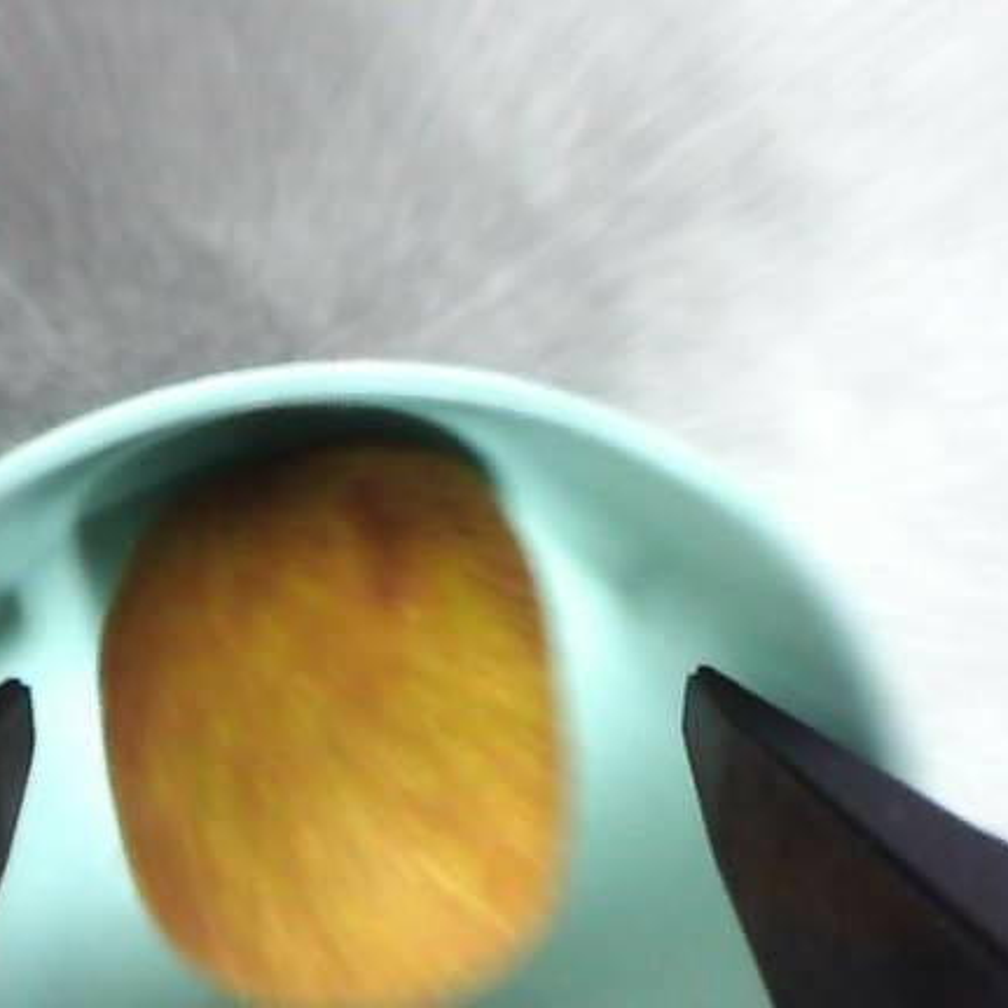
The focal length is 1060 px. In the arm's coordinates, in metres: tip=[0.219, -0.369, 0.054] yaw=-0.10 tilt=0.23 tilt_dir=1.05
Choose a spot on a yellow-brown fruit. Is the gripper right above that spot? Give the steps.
Yellow-brown fruit: at (335, 705)
Spot straight below the gripper: (372, 702)
Error right in the picture ≈ -0.004 m
Error up in the picture ≈ 0.003 m
Picture right, in the arm's axes = (cos(yaw), sin(yaw)) = (cos(-0.10), sin(-0.10)) = (0.995, -0.100)
Picture up, in the arm's axes = (-sin(yaw), cos(yaw)) = (0.100, 0.995)
Move = error right × picture right + error up × picture up = -0.004 × (0.995, -0.100) + 0.003 × (0.100, 0.995) = (-0.004, 0.003) m
Target = tip + move = (0.219, -0.369) + (-0.004, 0.003) = (0.215, -0.366) m
Length of the move = √((-0.004)² + 0.003²) = 0.005 m
Lined up (within 0.02 m)? 0.005 < 0.02, so yes
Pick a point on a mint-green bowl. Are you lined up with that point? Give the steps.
Mint-green bowl: at (698, 564)
Spot straight below the gripper: (372, 702)
Error right in the picture ≈ 0.052 m
Error up in the picture ≈ 0.007 m
Picture right, in the arm's axes = (cos(yaw), sin(yaw)) = (cos(-0.10), sin(-0.10)) = (0.995, -0.100)
Picture up, in the arm's axes = (-sin(yaw), cos(yaw)) = (0.100, 0.995)
Move = error right × picture right + error up × picture up = 0.052 × (0.995, -0.100) + 0.007 × (0.100, 0.995) = (0.052, 0.002) m
Target = tip + move = (0.219, -0.369) + (0.052, 0.002) = (0.271, -0.367) m
Length of the move = √(0.052² + 0.002²) = 0.052 m
Lined up (within 0.02 m)? 0.052 ≥ 0.02, so no
